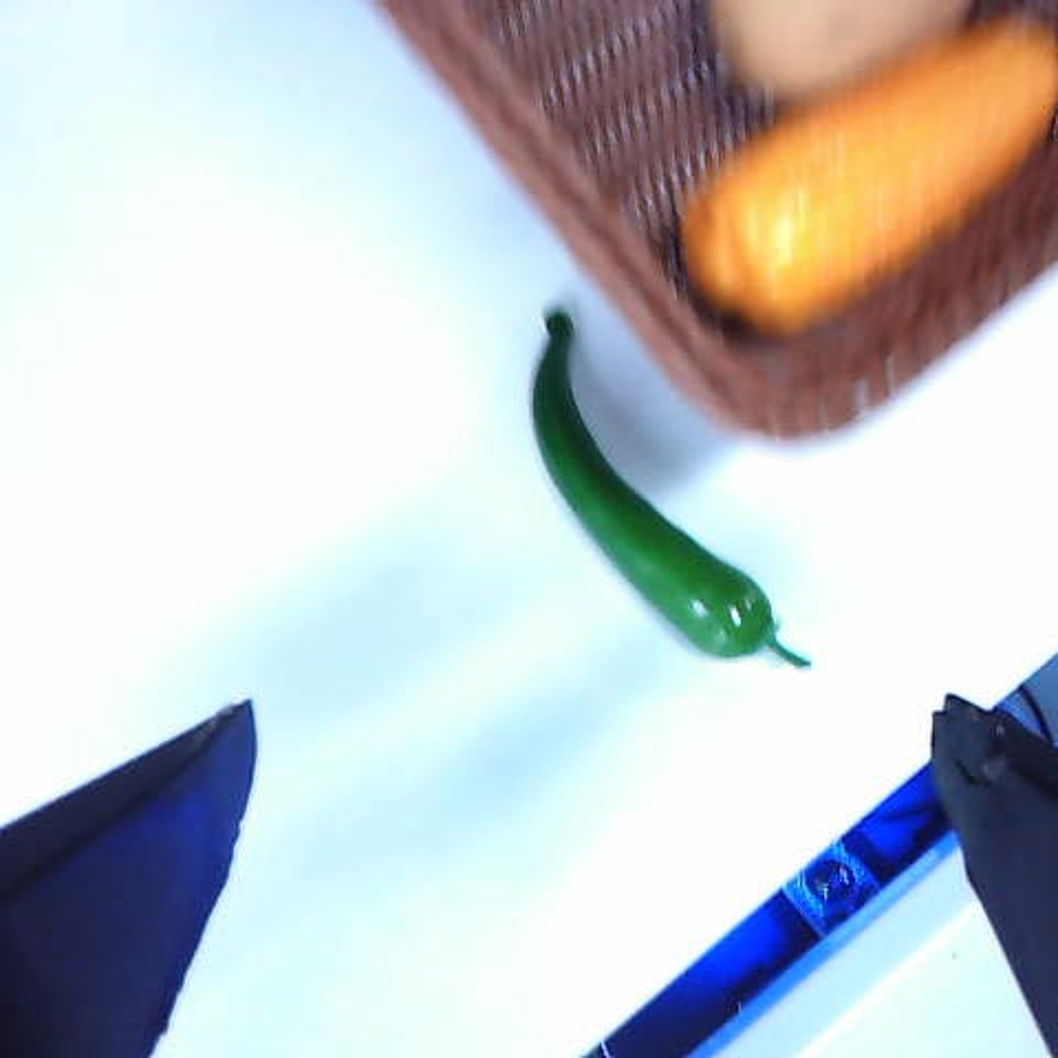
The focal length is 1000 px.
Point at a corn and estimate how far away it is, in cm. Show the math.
Location: (834, 199)
Edges: (835, 98), (930, 244)
Apparent size = √((930 − 835)² + (244 − 98)²) = 174 px
Actual size ≈ 5.3 cm
Distance = focal length × actual size ÷ apparent size = 1000 × 5.3 ÷ 174 = 30.5 cm
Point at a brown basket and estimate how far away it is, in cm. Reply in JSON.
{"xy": [605, 98], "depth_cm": 36.7}
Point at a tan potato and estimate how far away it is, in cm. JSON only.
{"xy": [794, 49], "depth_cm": 32.3}
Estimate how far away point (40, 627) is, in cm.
37.6
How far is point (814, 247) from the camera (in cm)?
28.8
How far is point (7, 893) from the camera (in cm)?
6.8
